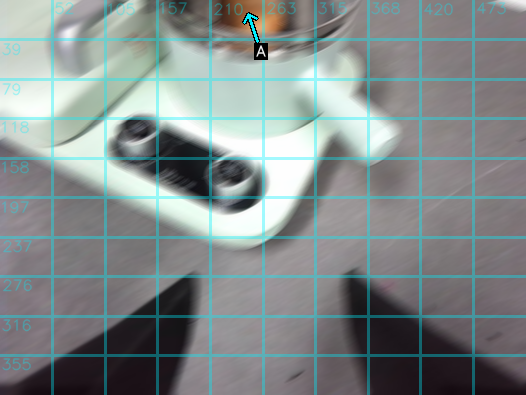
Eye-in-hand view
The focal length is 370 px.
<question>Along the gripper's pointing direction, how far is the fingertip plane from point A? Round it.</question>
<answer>around 22 cm</answer>
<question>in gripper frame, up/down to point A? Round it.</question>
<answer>10 cm up</answer>
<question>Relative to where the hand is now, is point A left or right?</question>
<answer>left</answer>
